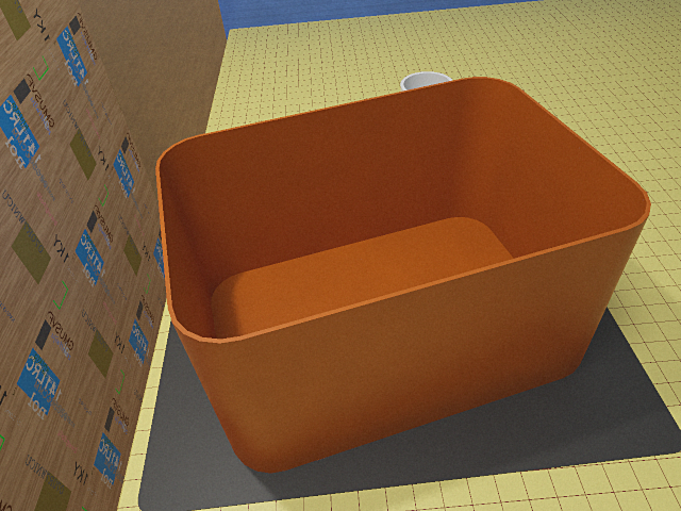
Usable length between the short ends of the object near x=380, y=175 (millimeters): 314
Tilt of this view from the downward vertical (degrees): 45
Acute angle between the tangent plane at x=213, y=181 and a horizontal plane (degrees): 90
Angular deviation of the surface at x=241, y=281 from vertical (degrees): 90
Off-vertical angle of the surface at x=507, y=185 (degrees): 0
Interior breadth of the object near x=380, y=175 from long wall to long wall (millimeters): 220
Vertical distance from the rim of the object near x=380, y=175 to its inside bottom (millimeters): 169
